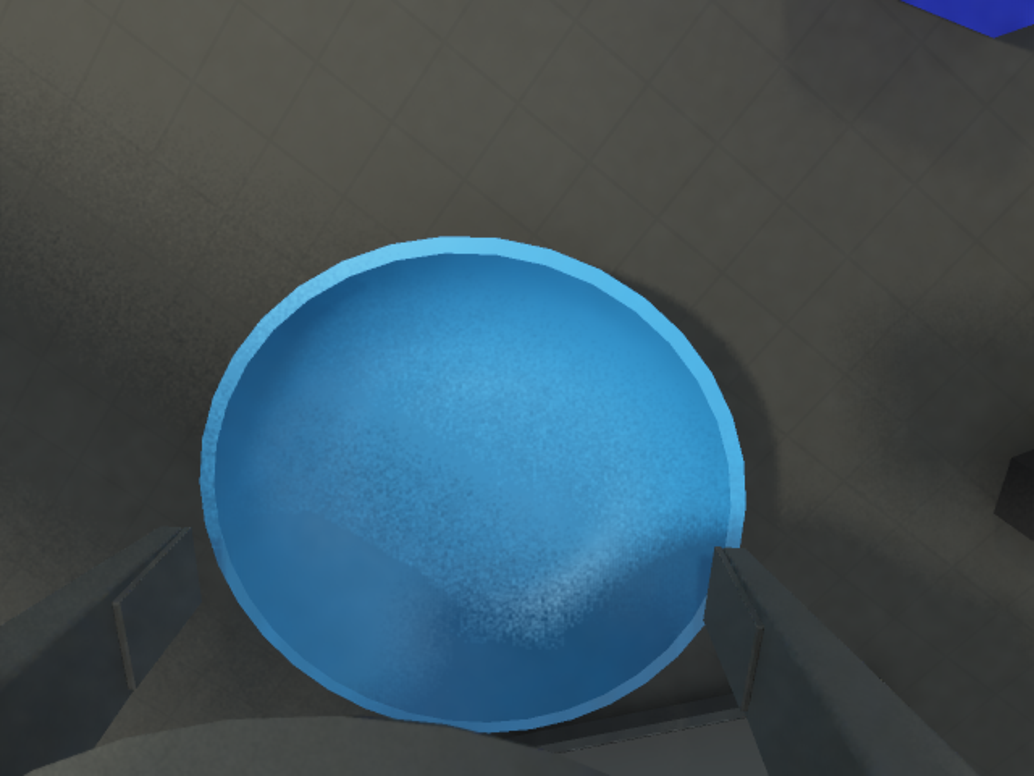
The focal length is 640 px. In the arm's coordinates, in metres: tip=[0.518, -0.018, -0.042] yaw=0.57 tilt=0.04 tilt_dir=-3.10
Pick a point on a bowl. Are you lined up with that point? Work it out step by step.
Bowl: at (470, 484)
Spot straight below the gripper: (471, 499)
Offset right in the image ≈ 0.000 m
Offset up in the image ≈ 0.004 m
Image right, in the arm's axes = (cos(yaw), sin(yaw)) = (cos(0.57), sin(0.57)) = (0.842, 0.540)
Image up, in the arm's axes = (-sin(yaw), cos(yaw)) = (-0.540, 0.842)
Move = offset right × image right + offset up × image up = 0.000 × (0.842, 0.540) + 0.004 × (-0.540, 0.842) = (-0.002, 0.003) m
Target = tip + move = (0.518, -0.018) + (-0.002, 0.003) = (0.516, -0.015) m
Length of the move = √((-0.002)² + 0.003²) = 0.004 m
Lined up (within 0.02 m)? 0.004 < 0.02, so yes
